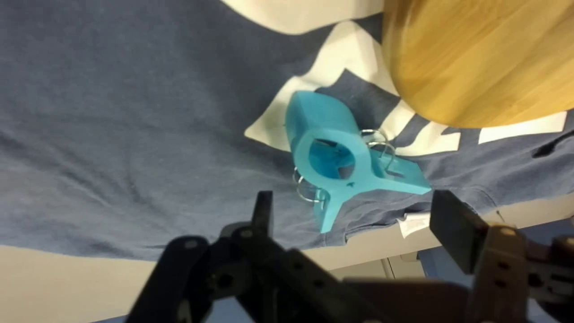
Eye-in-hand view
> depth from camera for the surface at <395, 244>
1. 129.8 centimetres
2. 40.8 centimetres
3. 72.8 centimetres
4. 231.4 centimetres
2
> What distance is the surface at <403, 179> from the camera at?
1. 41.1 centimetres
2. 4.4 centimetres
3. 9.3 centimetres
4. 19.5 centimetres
4
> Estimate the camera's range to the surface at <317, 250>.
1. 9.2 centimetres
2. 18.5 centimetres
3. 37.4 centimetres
3
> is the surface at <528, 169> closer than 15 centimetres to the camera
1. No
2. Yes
1
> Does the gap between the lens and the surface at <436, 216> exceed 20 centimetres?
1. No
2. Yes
1
